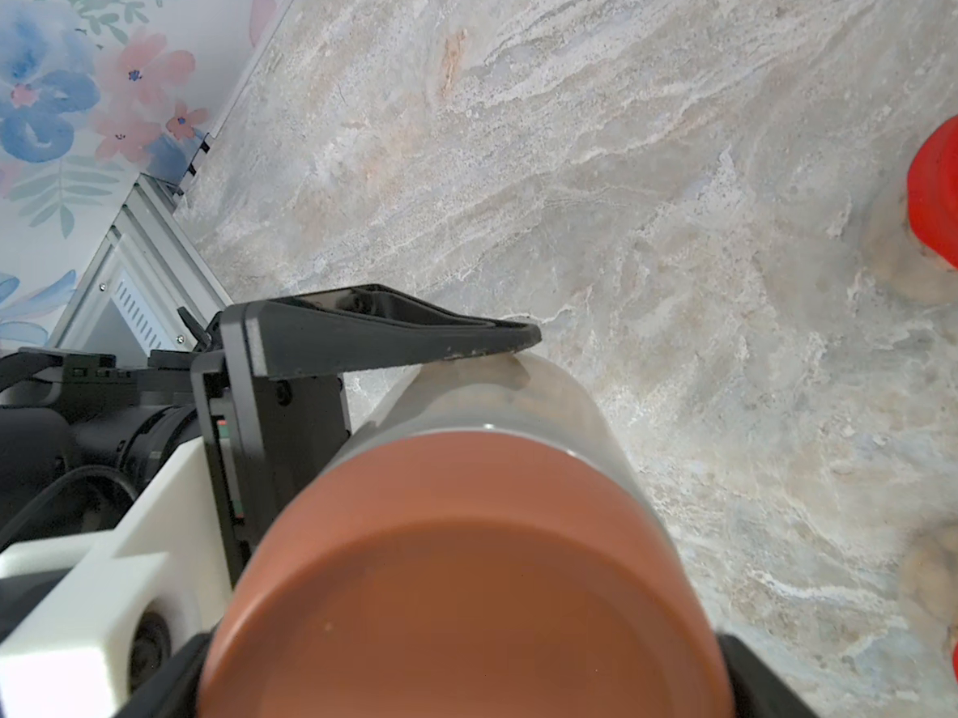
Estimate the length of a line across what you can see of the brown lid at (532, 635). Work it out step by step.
Real span ≈ 6.7 cm
Endpoints: (217, 635), (712, 635)
Apparent span = 712 - 217 = 495 px
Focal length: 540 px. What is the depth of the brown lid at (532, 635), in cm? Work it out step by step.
Distance = focal length * real span / apparent span = 540 * 6.7 / 495 = 7.3 cm
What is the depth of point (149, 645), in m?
0.111
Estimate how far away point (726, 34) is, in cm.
37.6
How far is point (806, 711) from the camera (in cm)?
7.2
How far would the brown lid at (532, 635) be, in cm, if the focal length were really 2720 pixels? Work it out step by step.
Distance = focal length * real span / apparent span = 2720 * 6.7 / 495 = 36.8 cm
